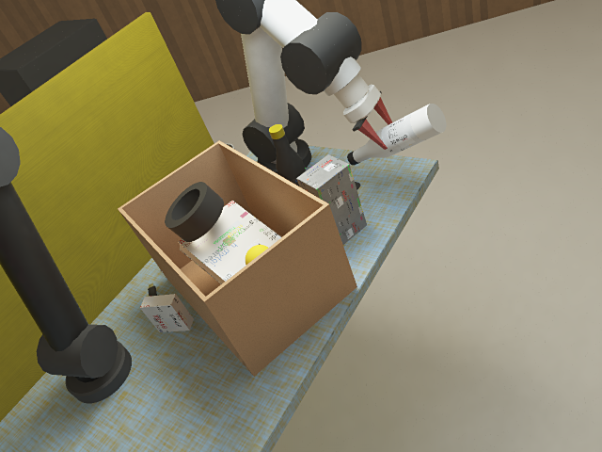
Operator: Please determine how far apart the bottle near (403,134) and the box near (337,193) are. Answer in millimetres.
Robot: approximately 174 millimetres
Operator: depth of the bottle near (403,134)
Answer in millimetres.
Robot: approximately 1022 millimetres
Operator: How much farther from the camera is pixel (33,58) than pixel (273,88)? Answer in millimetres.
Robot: approximately 799 millimetres
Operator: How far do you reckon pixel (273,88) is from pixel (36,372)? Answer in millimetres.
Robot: approximately 931 millimetres
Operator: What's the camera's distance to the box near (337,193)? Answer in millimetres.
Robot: approximately 1032 millimetres
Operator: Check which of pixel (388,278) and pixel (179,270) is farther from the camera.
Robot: pixel (388,278)
